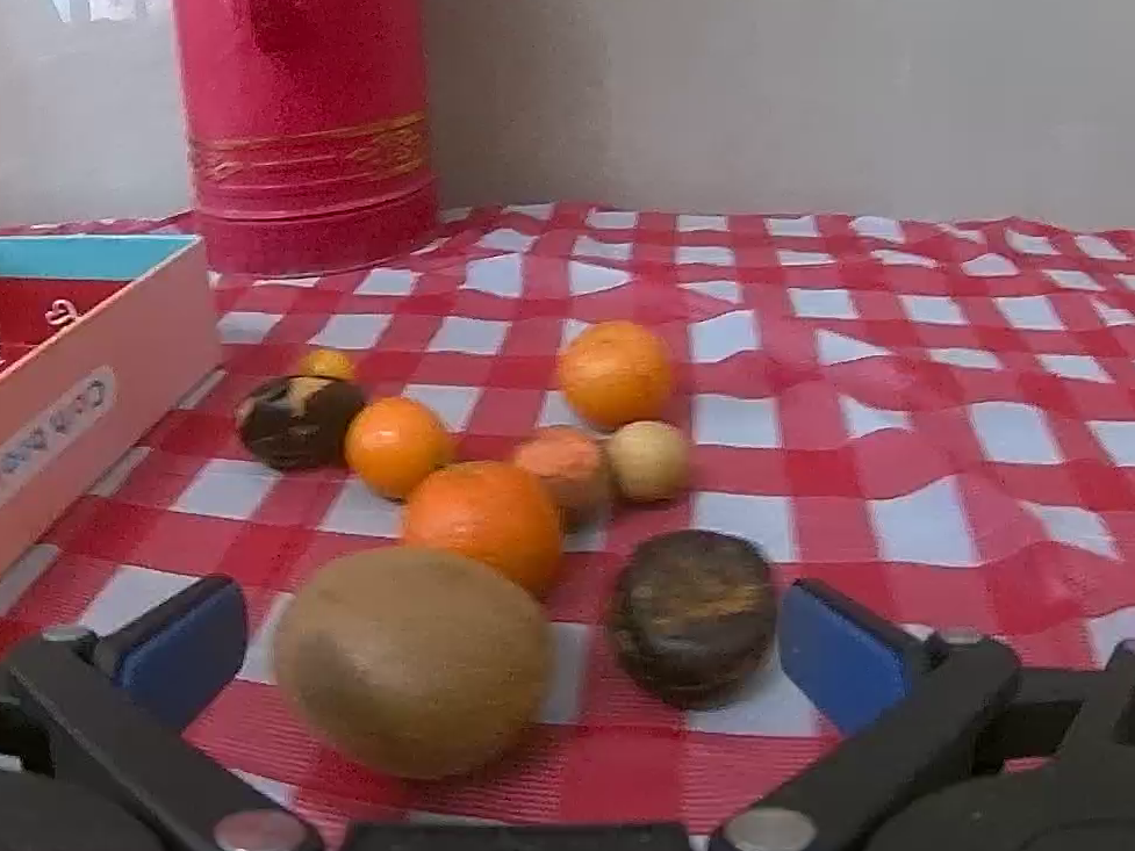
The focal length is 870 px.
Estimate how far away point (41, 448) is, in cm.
24.8
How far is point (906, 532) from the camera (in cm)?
24.1
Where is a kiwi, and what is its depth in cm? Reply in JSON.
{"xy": [414, 675], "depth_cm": 16.1}
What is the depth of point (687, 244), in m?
0.478
